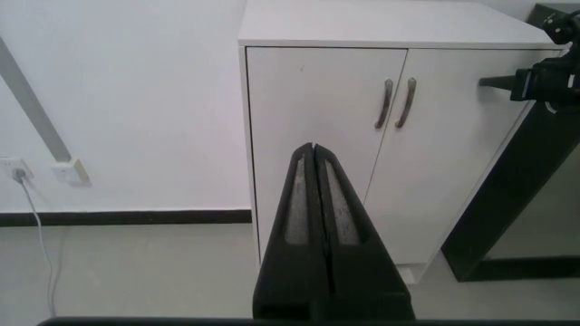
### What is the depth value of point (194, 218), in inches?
The depth is 40.8 inches.

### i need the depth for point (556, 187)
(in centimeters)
It's roughly 64.3 centimeters from the lens.

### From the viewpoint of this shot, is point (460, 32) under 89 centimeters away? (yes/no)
Yes

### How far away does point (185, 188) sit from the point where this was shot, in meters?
Approximately 0.952 meters.

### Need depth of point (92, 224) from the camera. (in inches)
Roughly 40.7 inches from the viewpoint.

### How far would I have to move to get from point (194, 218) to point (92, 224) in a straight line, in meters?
Just about 0.359 meters.

